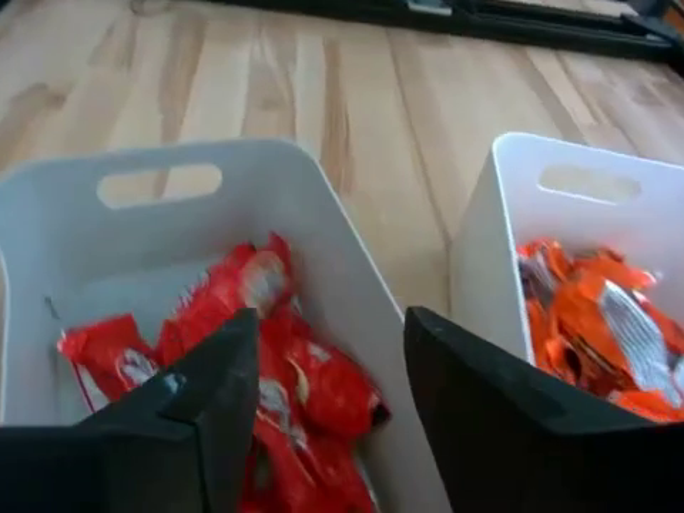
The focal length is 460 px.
How far away does the point at (552, 116) sit from the point where this was shot? Use a full sentence.
From the viewpoint of this photo, the point at (552, 116) is 0.452 metres away.
Estimate the true distance between the red candy at pixel (208, 307) and the point at (147, 77). Use a full sentence.
The segment joining the red candy at pixel (208, 307) and the point at (147, 77) has a length of 0.266 metres.
Give me the range from the camera to the red candy at pixel (208, 307). Use a full sentence.
In this image, the depth of the red candy at pixel (208, 307) is roughly 0.194 metres.
Give the depth of the point at (619, 413) relative to the camera. Use a full sentence.
The point at (619, 413) is at a depth of 0.067 metres.
What is the distance between the camera and the point at (523, 203)? Use a full sentence.
From the lens, the point at (523, 203) is about 0.293 metres away.
Taking depth into account, what's the distance between the point at (552, 116) and the point at (254, 348)? Use a full sentence.
The point at (552, 116) and the point at (254, 348) sit about 0.448 metres from each other.
how far the point at (433, 321) from the point at (523, 203)
Use a full sentence.
The distance of the point at (433, 321) from the point at (523, 203) is about 0.217 metres.
